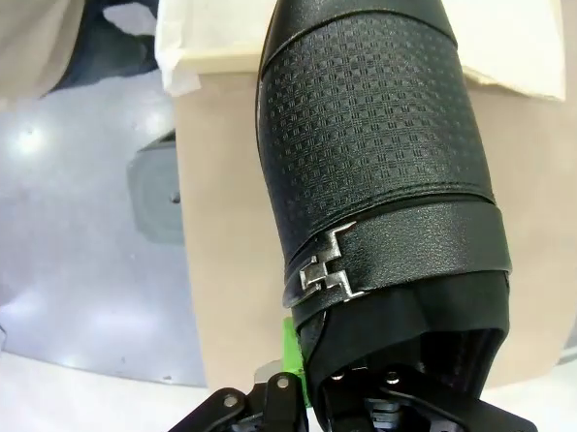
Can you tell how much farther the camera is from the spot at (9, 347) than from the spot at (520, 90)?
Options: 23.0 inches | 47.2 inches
47.2 inches
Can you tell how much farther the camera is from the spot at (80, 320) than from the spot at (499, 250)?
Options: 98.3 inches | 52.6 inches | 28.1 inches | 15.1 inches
52.6 inches
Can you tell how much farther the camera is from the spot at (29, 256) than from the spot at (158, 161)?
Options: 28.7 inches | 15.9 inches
15.9 inches
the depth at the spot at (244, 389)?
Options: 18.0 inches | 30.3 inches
18.0 inches
